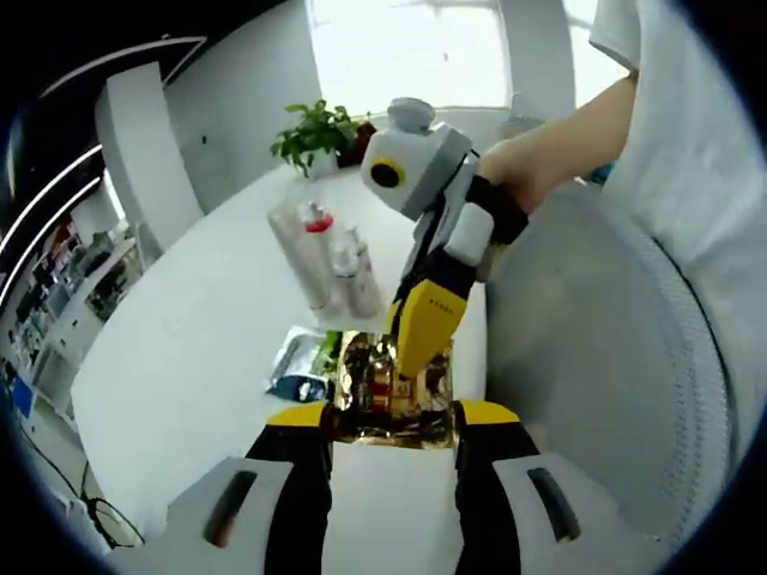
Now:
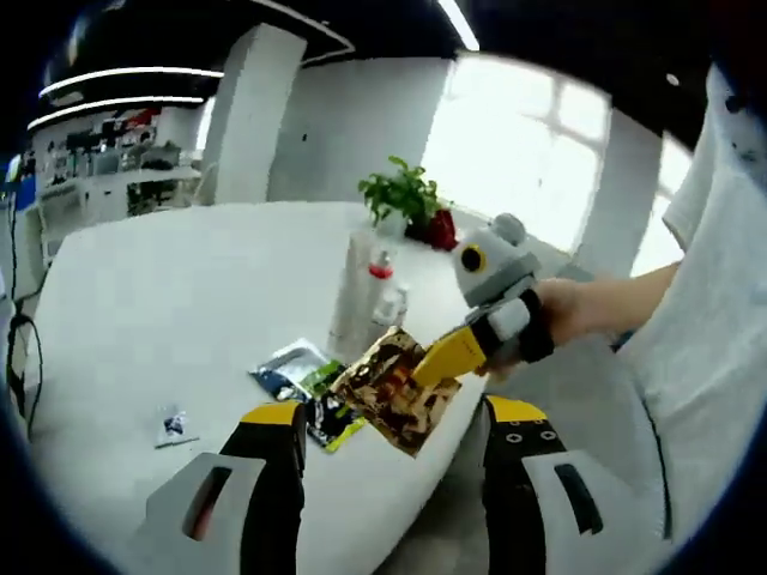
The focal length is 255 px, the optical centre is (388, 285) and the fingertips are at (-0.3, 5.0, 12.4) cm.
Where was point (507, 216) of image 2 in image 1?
[403, 102]
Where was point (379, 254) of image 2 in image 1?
[309, 210]
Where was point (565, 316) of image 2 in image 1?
[526, 183]
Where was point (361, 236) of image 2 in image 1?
[281, 210]
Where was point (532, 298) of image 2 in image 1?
[483, 187]
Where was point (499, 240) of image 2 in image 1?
[404, 136]
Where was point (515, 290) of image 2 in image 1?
[458, 187]
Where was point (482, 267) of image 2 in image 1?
[402, 177]
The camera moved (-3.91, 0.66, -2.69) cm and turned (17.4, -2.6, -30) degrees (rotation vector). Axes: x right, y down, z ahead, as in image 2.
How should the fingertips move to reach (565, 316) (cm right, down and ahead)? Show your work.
In image 1: (526, 183)
Lens distortion: too large to triangulate
Estimated depth ≈ 20.1 cm
Right of the camera ≈ 17.0 cm
Down from the camera ≈ 3.0 cm
From the fingertips = (right, down, depth) - fingertips = (17.0, 3.0, 20.1) - (-0.3, 5.0, 12.4) = (17.3, -2.0, 7.7) cm
Between the fingers? no
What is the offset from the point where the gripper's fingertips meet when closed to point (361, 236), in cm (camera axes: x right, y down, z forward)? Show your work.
In image 1: (281, 210)
Lens distortion: too large to triangulate
Estimated depth ≈ 31.0 cm
Right of the camera ≈ -3.4 cm
Down from the camera ≈ -6.1 cm
From the fingertips = (right, down, depth) - fingertips = (-3.4, -6.1, 31.0) - (-0.3, 5.0, 12.4) = (-3.1, -11.1, 18.6) cm
Between the fingers? no
